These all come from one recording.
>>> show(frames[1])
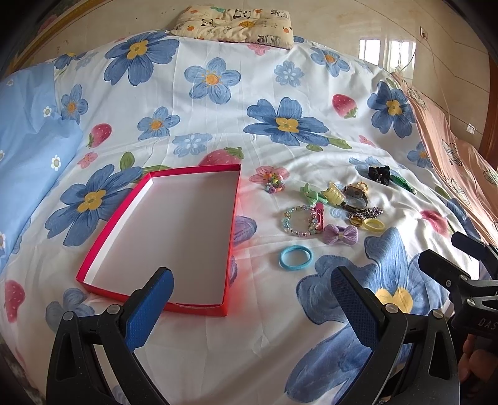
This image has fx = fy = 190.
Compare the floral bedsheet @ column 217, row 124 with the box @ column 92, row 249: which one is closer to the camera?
The box
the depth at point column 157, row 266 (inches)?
About 8.9 inches
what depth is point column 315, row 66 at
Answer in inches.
About 21.3 inches
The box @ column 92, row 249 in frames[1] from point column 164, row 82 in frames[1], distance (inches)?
About 21.0 inches
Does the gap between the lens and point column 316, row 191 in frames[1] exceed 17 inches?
No
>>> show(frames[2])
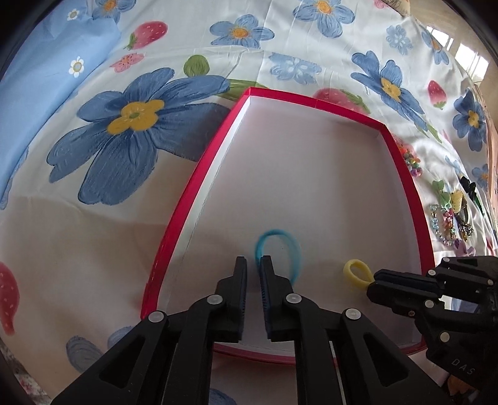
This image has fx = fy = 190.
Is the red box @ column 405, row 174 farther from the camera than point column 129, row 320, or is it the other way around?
The red box @ column 405, row 174
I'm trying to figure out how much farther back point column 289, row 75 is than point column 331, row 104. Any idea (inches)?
About 3.0 inches
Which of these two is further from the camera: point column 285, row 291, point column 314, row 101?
Point column 314, row 101
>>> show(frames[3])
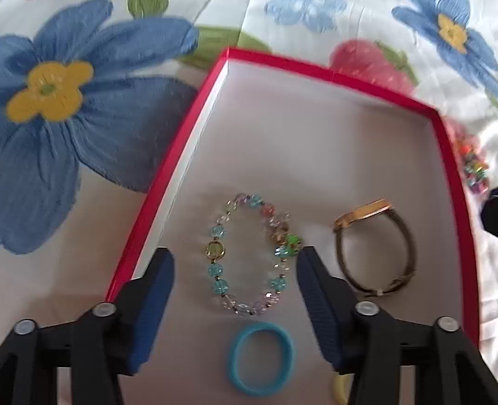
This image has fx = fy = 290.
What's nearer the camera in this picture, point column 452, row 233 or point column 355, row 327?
Point column 355, row 327
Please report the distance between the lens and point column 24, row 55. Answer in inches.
About 7.7 inches
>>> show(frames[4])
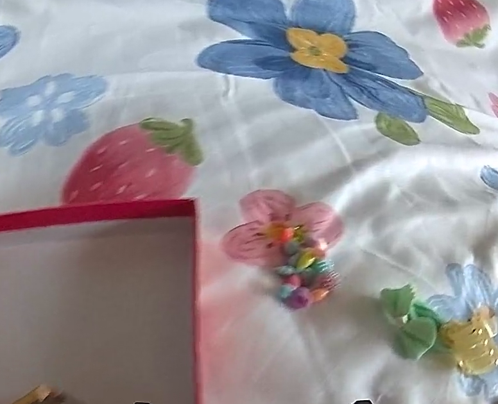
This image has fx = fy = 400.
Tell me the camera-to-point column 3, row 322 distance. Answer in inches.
About 7.9 inches
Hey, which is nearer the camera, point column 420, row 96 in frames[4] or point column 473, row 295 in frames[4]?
Point column 473, row 295 in frames[4]
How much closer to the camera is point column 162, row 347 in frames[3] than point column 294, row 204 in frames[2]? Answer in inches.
1.1 inches
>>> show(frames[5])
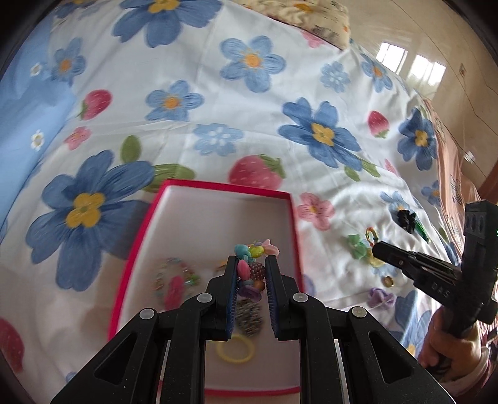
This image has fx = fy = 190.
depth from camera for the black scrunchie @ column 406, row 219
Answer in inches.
About 14.2 inches
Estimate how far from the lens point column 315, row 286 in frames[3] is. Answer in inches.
About 3.9 inches
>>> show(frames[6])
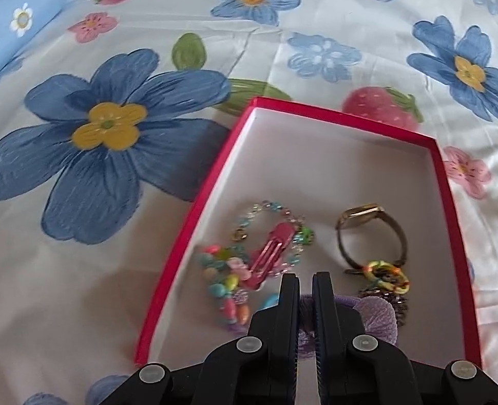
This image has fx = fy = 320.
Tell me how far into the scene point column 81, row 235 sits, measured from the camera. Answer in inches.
About 8.9 inches
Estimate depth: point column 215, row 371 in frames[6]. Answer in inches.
About 2.8 inches
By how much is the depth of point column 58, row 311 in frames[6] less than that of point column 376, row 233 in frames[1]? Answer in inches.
2.9 inches
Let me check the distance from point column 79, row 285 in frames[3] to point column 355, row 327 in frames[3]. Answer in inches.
About 5.4 inches
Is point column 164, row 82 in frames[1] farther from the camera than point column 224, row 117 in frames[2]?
Yes
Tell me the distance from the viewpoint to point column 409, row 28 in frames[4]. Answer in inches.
About 20.8 inches
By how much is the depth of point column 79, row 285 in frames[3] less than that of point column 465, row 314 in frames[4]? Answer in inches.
3.8 inches
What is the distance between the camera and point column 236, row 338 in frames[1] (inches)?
About 5.8 inches
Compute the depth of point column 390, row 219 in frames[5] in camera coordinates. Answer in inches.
About 14.1 inches
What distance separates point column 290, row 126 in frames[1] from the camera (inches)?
About 23.1 inches
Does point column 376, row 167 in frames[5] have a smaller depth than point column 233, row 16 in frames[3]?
No
